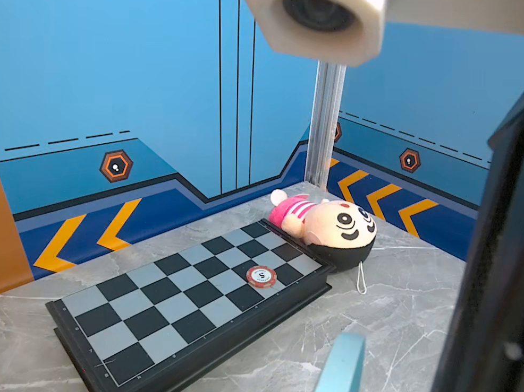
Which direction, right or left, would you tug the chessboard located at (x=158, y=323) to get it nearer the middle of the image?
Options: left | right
right
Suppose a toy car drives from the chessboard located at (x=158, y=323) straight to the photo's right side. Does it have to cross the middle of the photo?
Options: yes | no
yes
